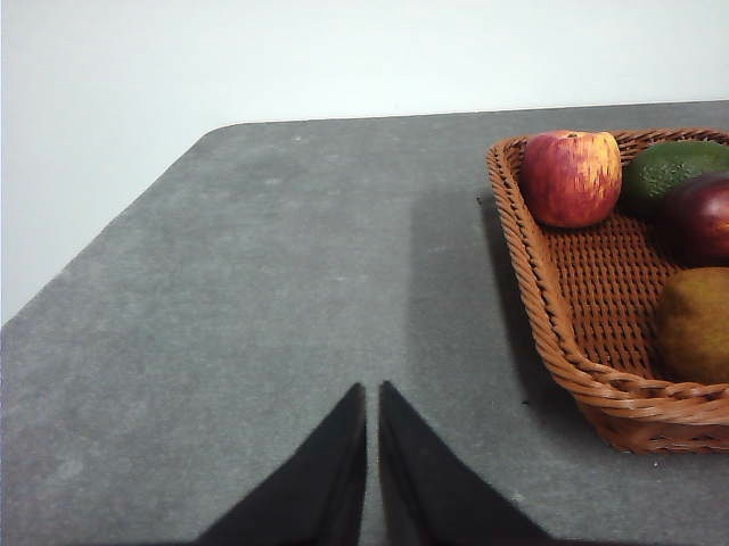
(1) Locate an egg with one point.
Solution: Not visible
(2) Point to a dark green fruit.
Solution: (x=674, y=170)
(3) what is distance of the point at (x=164, y=188) to the camera
No need to be exact. Don't use digits.
Solution: Five hundred fifty-nine millimetres
(4) Measure how far the red-and-yellow apple at (x=570, y=175) and the point at (x=199, y=214) are from each other. No need to be exact. Don't use digits.
Solution: Three hundred twenty-six millimetres
